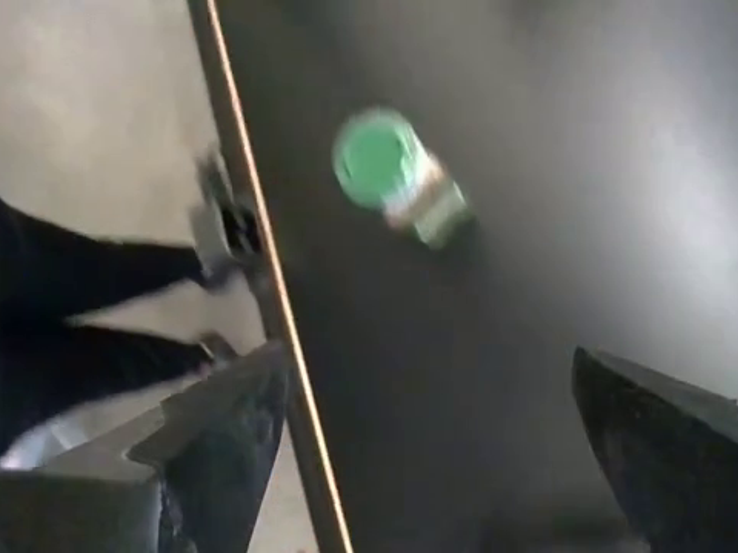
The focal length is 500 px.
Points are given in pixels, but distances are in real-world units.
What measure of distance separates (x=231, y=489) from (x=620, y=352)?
0.880 feet

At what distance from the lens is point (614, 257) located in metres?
0.293

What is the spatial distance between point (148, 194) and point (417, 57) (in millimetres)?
1131

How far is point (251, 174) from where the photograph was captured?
39.9cm

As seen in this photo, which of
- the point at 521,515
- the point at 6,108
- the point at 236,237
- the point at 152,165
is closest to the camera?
the point at 521,515

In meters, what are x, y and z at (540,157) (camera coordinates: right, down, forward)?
(0.110, -0.076, 0.315)

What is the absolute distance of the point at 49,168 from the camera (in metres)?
1.460

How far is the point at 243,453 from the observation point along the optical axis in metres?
0.085

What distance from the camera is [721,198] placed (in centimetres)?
27.4

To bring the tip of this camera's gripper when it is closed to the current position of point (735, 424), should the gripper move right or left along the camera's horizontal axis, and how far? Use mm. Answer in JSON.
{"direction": "right", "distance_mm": 36}

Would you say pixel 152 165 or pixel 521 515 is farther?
pixel 152 165

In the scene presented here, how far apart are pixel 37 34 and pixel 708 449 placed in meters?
1.965

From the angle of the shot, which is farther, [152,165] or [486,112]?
[152,165]

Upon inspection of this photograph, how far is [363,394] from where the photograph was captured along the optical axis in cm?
34.7

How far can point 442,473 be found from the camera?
0.320 meters

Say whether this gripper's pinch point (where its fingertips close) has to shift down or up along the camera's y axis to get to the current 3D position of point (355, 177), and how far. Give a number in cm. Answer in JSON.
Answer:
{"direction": "up", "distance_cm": 6.7}

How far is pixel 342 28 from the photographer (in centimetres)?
38.0

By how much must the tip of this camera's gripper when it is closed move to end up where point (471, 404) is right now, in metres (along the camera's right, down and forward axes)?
(0.051, 0.063, 0.209)

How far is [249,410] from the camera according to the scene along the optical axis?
8.6 centimetres

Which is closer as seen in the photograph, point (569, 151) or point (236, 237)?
point (569, 151)

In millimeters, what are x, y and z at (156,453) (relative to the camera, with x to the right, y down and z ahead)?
(-26, 22, 62)

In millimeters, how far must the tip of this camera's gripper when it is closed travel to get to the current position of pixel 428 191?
177

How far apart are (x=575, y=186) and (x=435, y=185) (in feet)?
0.320

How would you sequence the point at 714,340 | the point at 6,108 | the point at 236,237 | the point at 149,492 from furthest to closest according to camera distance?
the point at 6,108 > the point at 236,237 > the point at 714,340 > the point at 149,492

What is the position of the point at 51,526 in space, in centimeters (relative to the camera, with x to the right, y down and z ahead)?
(-2.8, 2.2, 4.4)

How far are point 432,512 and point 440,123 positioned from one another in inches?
10.24

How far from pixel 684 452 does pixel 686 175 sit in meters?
0.268
